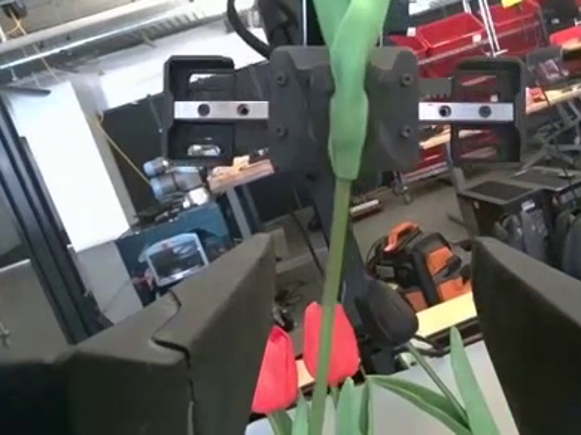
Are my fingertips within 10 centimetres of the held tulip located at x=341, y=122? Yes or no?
Yes
